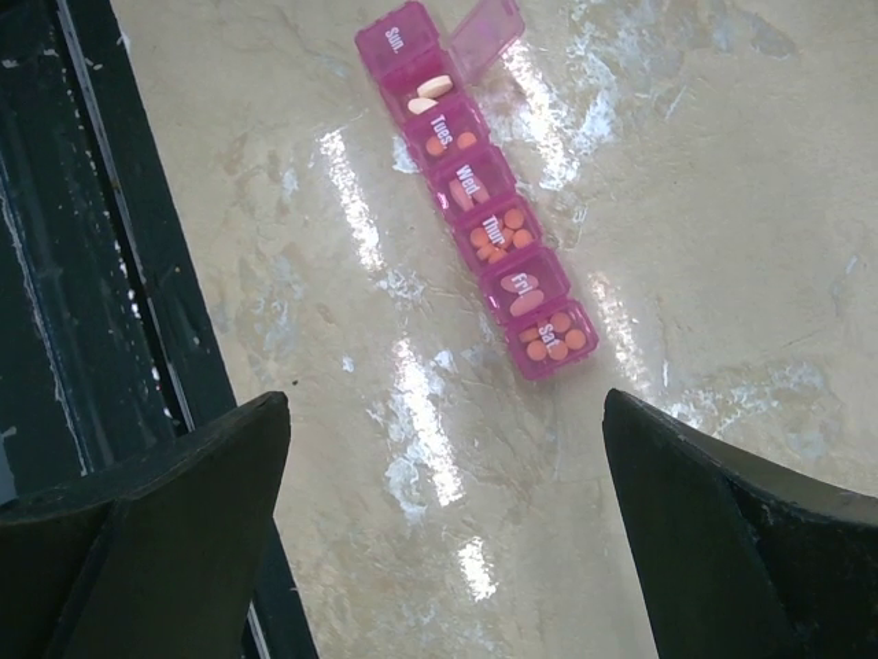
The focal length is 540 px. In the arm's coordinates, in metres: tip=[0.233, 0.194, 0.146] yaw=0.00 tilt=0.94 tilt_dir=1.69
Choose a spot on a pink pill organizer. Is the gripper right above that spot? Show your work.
Pink pill organizer: pixel (546, 326)
Spot straight below the gripper: (491, 386)
Gap right in the picture ≈ 0.028 m
Gap up in the picture ≈ 0.029 m
Picture right, in the arm's axes = (cos(yaw), sin(yaw)) = (cos(0.00), sin(0.00)) = (1.000, 0.000)
Picture up, in the arm's axes = (-sin(yaw), cos(yaw)) = (0.000, 1.000)
Move = gap right * picture right + gap up * picture up = 0.028 * (1.000, 0.000) + 0.029 * (0.000, 1.000) = (0.028, 0.029) m
Goal = tip + move = (0.233, 0.194) + (0.028, 0.029) = (0.261, 0.223) m
Length of the move = sqrt(0.028^2 + 0.029^2) = 0.040 m
Lined up (within 0.02 m)? 0.040 >= 0.02, so no
